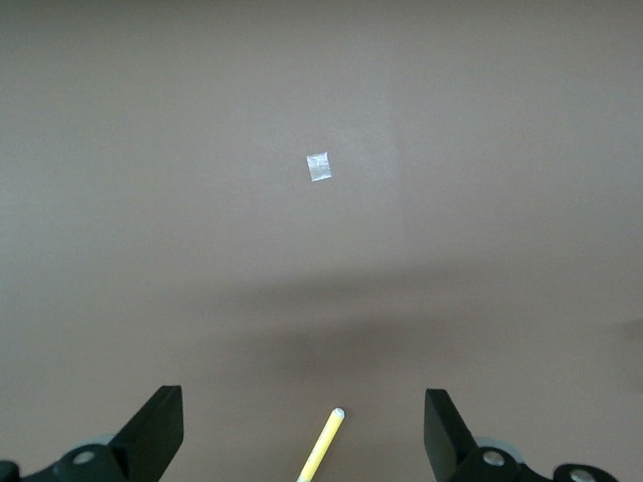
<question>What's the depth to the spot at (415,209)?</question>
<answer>19.0in</answer>
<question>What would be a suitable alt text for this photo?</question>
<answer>A robot gripper's view of a plain grey-brown surface with a small pale square and a yellow stick.</answer>
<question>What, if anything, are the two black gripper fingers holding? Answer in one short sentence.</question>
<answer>The black fingers are apart and aren't gripping anything.</answer>
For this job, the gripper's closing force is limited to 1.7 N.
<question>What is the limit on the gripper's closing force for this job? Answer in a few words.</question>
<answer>1.7 N</answer>
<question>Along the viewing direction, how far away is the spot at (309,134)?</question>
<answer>18.9in</answer>
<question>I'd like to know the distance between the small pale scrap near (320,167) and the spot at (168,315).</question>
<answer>10.1in</answer>
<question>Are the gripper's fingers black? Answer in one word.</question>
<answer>Yes</answer>
